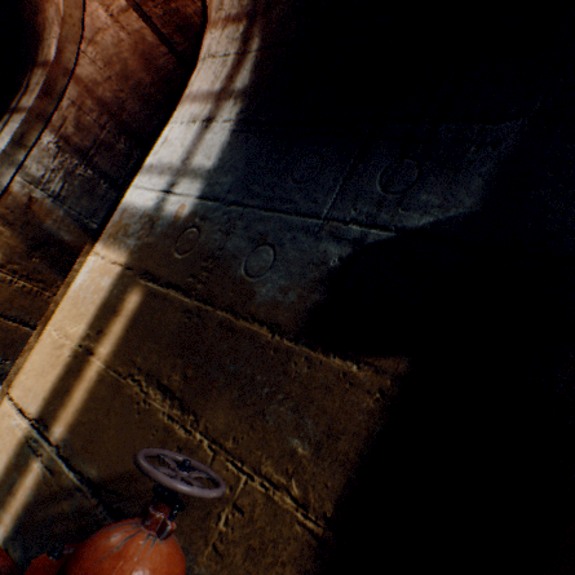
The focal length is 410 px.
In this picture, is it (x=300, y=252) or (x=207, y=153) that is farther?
(x=207, y=153)

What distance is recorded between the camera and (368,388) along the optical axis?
86 centimetres

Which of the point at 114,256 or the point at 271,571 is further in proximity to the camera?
the point at 114,256

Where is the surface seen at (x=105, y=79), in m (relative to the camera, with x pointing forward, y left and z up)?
(3.49, 1.33, 1.52)

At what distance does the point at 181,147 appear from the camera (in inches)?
71.9

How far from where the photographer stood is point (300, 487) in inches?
33.2

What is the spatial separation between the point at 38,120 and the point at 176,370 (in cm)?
292

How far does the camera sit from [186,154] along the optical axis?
5.84ft

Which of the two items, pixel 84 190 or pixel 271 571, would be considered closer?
pixel 271 571

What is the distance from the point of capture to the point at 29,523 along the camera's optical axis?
1304 mm

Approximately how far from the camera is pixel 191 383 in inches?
46.4

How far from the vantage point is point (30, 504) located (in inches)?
52.9

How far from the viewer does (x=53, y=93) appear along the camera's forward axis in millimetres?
3381

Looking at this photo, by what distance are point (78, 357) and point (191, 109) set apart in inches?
44.3

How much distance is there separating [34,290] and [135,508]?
2899 mm

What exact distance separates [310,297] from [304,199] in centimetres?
34

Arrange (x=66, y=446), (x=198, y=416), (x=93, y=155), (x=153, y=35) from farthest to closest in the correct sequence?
(x=93, y=155), (x=153, y=35), (x=66, y=446), (x=198, y=416)

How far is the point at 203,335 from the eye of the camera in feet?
4.07

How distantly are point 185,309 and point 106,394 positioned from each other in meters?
0.38

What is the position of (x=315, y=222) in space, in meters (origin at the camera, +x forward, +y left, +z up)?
(1.18, -0.09, 0.17)

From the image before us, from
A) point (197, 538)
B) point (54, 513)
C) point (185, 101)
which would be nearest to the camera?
point (197, 538)

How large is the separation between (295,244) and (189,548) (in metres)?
0.81

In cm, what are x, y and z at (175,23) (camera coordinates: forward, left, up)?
(327, 75, 182)
